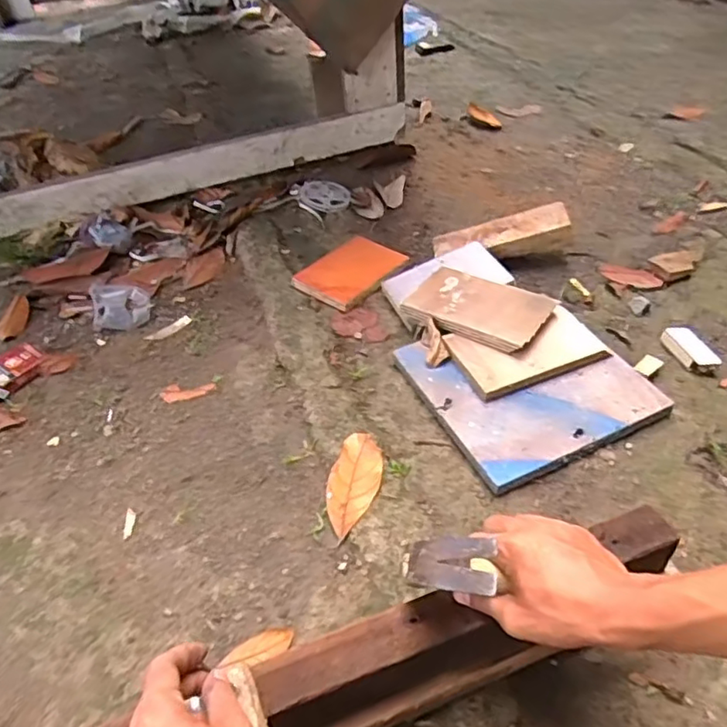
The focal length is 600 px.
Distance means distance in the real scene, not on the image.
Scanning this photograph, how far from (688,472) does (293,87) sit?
130.4cm

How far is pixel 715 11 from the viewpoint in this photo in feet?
5.687

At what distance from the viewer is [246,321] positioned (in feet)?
3.082

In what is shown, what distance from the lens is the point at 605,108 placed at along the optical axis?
136.4cm

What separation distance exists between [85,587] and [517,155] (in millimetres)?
1124

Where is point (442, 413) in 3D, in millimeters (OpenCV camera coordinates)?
(97, 61, 737)

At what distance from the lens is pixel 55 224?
1.145 meters

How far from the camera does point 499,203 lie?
1.147m

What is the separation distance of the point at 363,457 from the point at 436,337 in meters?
0.200

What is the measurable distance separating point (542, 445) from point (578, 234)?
1.663 ft

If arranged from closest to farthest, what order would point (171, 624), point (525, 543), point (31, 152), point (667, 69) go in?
point (525, 543) < point (171, 624) < point (31, 152) < point (667, 69)

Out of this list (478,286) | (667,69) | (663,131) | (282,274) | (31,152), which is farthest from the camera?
(667,69)

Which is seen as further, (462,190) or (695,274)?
(462,190)

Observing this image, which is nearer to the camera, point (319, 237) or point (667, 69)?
point (319, 237)

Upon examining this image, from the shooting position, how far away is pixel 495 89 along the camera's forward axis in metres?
1.483

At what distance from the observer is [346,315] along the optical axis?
0.911 meters

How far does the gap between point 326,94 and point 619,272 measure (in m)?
0.646

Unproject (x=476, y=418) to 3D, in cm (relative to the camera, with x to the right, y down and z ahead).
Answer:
(13.6, 6.6, 72.0)

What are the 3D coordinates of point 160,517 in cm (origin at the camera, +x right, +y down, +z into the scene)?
(-23.8, 18.1, 70.4)

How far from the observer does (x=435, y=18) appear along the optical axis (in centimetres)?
191.6

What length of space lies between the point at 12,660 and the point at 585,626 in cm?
54.3

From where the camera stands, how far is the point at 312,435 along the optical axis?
29.67 inches
